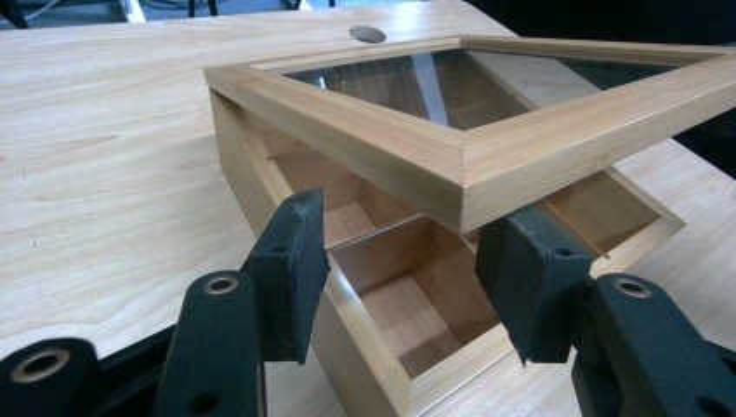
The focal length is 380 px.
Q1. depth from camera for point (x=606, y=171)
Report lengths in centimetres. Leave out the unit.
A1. 26.0

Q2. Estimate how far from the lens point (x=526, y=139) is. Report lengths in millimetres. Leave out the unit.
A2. 95

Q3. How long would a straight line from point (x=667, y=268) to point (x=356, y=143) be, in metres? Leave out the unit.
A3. 0.336

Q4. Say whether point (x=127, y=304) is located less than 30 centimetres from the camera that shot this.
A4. yes

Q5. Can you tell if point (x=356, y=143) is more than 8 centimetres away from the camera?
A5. yes

